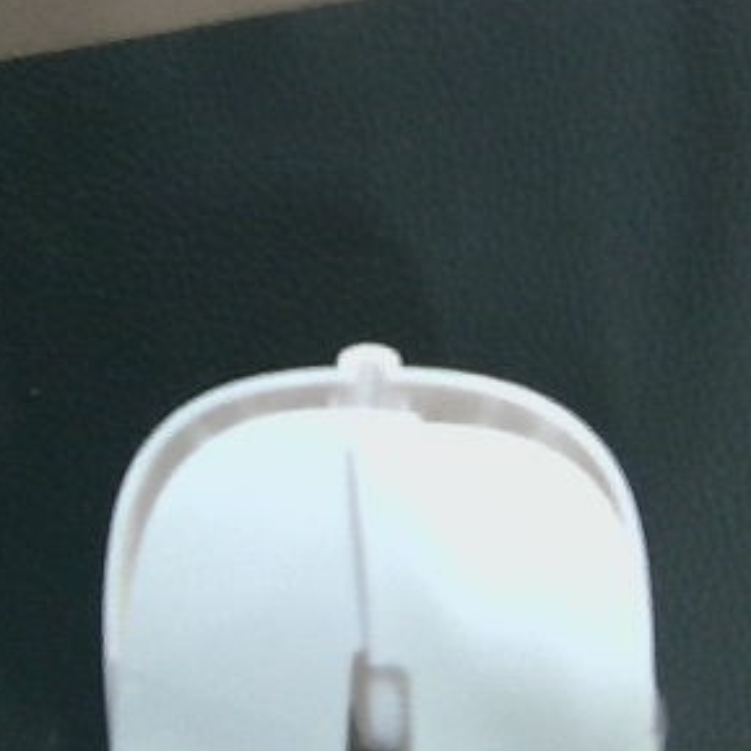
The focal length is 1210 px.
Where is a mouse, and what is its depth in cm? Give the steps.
Pixel: (375, 572)
Opposite edges: (105, 580), (648, 580)
Size in pixels = 648 − 105 = 543 px
Physical size ≈ 6.8 cm
Depth = focal length × physical size / size in pixels = 1210 × 6.8 / 543 = 15.2 cm
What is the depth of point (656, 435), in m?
0.164
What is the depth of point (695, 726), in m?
0.166
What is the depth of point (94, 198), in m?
0.166
